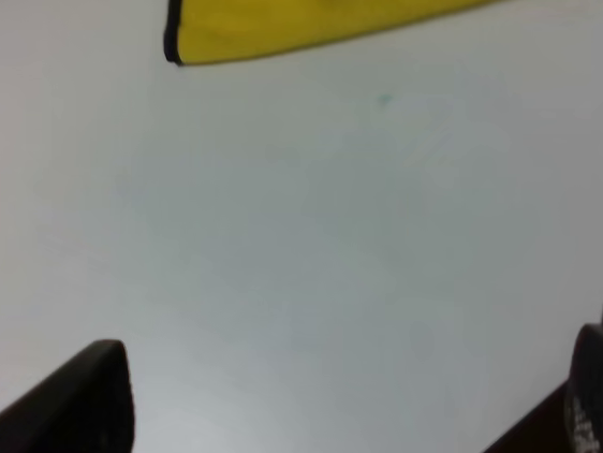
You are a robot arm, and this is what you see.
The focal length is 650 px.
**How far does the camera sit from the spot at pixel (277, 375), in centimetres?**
Roughly 35.5 centimetres

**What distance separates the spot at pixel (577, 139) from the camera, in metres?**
Roughly 0.367 metres

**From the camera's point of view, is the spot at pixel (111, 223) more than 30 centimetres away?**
Yes

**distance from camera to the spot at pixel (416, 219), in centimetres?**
Roughly 37.4 centimetres

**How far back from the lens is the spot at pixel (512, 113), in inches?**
Roughly 15.3 inches

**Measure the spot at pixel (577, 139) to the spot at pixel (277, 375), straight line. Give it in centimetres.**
Roughly 21.3 centimetres

